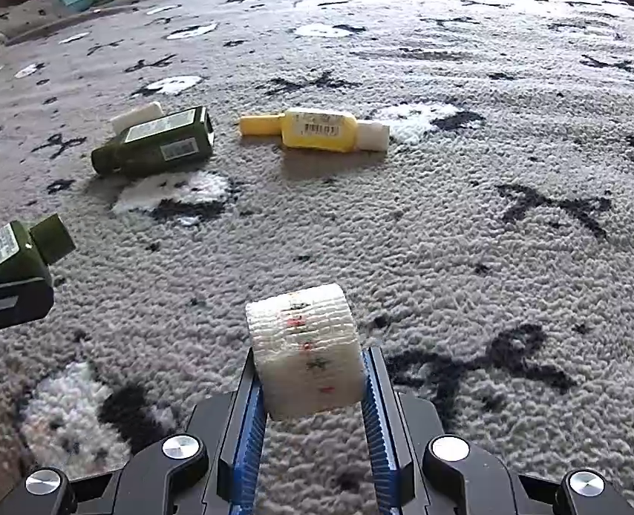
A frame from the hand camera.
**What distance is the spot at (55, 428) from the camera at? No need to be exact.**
Approx. 19cm.

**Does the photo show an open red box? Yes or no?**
No.

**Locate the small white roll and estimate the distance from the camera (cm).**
(306, 352), 11cm

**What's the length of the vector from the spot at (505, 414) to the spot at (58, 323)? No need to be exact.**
Approx. 25cm.

